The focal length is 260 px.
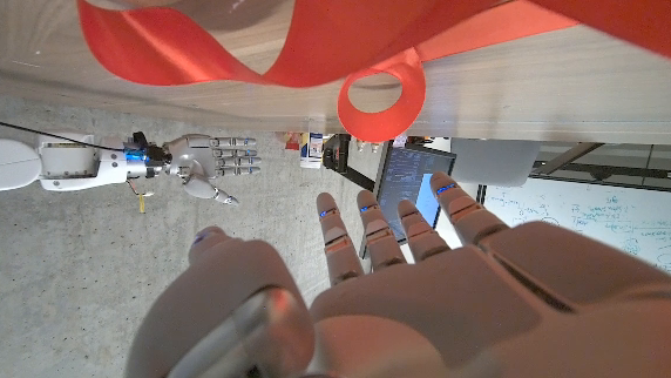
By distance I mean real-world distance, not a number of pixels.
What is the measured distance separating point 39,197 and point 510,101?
1057mm

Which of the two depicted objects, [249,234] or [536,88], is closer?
[536,88]

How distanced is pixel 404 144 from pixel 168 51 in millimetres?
772

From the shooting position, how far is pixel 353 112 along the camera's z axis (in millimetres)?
262

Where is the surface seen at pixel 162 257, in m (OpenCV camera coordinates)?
(-0.663, 0.242, 0.957)

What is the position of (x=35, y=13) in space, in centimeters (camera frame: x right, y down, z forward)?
(-19.6, -10.5, 16.5)

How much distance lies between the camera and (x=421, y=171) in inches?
40.23

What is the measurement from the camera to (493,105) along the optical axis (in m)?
0.306

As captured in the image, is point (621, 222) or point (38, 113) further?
point (621, 222)

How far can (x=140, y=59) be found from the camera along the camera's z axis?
14.7 centimetres

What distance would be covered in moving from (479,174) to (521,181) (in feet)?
0.735

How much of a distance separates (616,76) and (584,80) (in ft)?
0.053

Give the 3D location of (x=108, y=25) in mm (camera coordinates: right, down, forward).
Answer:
(-122, -80, 136)

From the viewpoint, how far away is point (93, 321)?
791mm

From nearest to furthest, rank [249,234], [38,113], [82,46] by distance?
1. [82,46]
2. [38,113]
3. [249,234]

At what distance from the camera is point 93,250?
774 millimetres

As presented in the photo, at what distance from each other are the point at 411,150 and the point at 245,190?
0.783m

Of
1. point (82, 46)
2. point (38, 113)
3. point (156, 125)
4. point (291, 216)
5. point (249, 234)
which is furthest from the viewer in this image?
point (291, 216)

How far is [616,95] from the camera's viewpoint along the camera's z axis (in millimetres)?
236

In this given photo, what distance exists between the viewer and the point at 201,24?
0.534ft

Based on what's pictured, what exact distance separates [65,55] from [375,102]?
1.083 ft

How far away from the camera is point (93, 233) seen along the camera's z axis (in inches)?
30.28

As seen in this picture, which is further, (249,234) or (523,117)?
(249,234)
